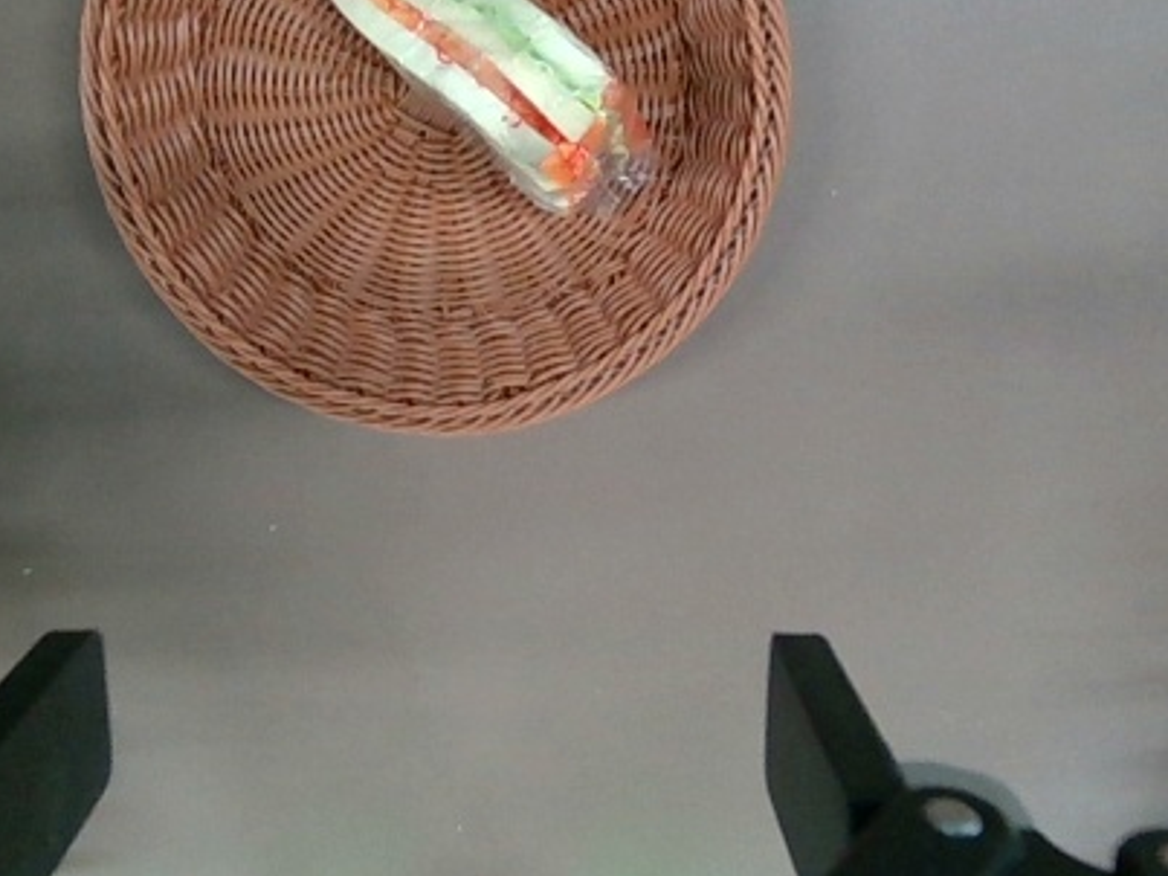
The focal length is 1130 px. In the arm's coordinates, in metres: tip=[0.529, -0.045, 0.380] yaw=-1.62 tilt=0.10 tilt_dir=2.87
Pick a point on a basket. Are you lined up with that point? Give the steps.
Basket: pixel (259, 248)
Going straight down, the gripper lands at: (516, 195)
Gap right in the image: about -0.120 m
Gap up in the image: about -0.025 m
Image right, in the arm's axes = (cos(yaw), sin(yaw)) = (cos(-1.62), sin(-1.62)) = (-0.049, -0.999)
Image up, in the arm's axes = (-sin(yaw), cos(yaw)) = (0.999, -0.049)
Move = gap right * image right + gap up * image up = -0.120 * (-0.049, -0.999) + (-0.025) * (0.999, -0.049) = (-0.019, 0.121) m
Target = tip + move = (0.529, -0.045) + (-0.019, 0.121) = (0.510, 0.076) m
Distance to move = sqrt((-0.019)^2 + 0.121^2) = 0.122 m
Lined up (within 0.02 m)? 0.122 >= 0.02, so no
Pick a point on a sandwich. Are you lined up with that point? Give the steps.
Sandwich: pixel (491, 62)
Going straight down, the gripper lands at: (516, 195)
Gap right in the image: about -0.006 m
Gap up in the image: about 0.065 m
Image right, in the arm's axes = (cos(yaw), sin(yaw)) = (cos(-1.62), sin(-1.62)) = (-0.049, -0.999)
Image up, in the arm's axes = (-sin(yaw), cos(yaw)) = (0.999, -0.049)
Move = gap right * image right + gap up * image up = -0.006 * (-0.049, -0.999) + 0.065 * (0.999, -0.049) = (0.065, 0.003) m
Target = tip + move = (0.529, -0.045) + (0.065, 0.003) = (0.594, -0.042) m
Distance to move = sqrt(0.065^2 + 0.003^2) = 0.065 m
Lined up (within 0.02 m)? 0.065 >= 0.02, so no
